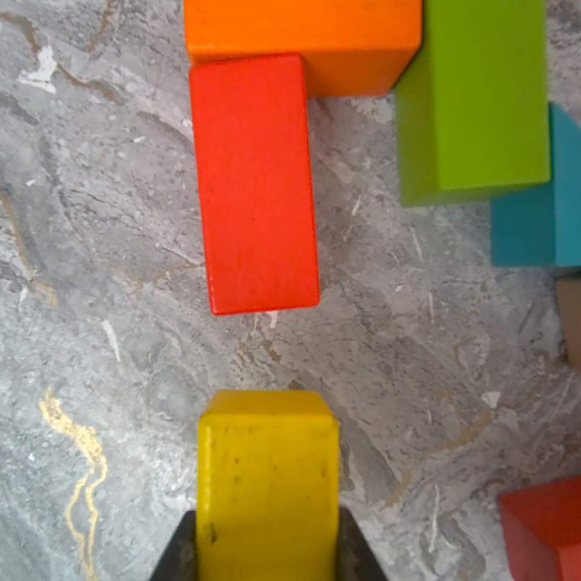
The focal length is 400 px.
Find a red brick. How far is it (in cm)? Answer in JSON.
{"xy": [255, 184], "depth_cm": 10.4}
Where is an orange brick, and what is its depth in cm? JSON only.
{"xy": [303, 8], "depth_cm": 10.1}
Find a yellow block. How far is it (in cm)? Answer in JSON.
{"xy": [266, 496], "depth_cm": 7.5}
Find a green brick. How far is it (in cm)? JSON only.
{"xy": [478, 75], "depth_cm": 10.1}
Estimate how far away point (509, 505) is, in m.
0.135
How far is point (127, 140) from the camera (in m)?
0.131
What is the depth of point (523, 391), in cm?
13.8
